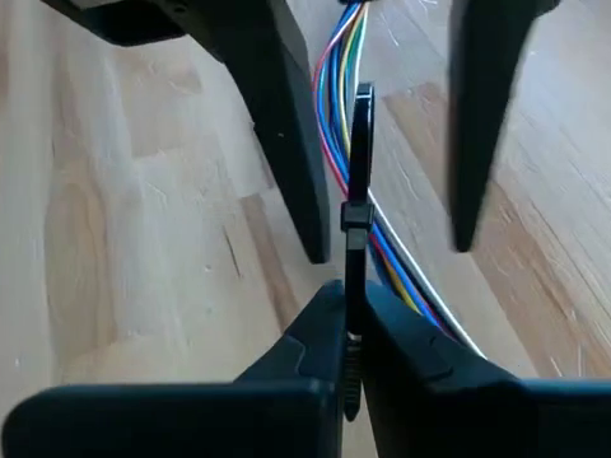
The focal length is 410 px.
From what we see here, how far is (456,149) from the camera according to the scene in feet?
0.292

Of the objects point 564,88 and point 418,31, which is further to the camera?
point 418,31

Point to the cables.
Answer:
(381, 248)

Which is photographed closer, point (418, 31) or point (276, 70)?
point (276, 70)

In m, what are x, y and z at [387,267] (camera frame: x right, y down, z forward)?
(0.034, 0.016, 0.171)

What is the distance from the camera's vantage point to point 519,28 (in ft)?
0.259

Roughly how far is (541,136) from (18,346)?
0.823ft

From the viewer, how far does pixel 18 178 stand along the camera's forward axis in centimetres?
20.7

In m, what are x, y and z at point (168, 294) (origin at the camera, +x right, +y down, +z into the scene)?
(-0.057, 0.027, 0.174)

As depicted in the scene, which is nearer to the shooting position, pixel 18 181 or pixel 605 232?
pixel 605 232

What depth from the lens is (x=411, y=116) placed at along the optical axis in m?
0.209

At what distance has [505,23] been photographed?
0.079 metres

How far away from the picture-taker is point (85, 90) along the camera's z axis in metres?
0.232

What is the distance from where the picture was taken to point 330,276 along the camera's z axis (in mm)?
173

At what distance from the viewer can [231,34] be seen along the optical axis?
0.088 metres

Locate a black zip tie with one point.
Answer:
(355, 213)

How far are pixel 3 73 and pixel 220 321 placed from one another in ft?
0.679

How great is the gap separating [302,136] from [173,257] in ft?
0.359

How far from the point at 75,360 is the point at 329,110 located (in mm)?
159
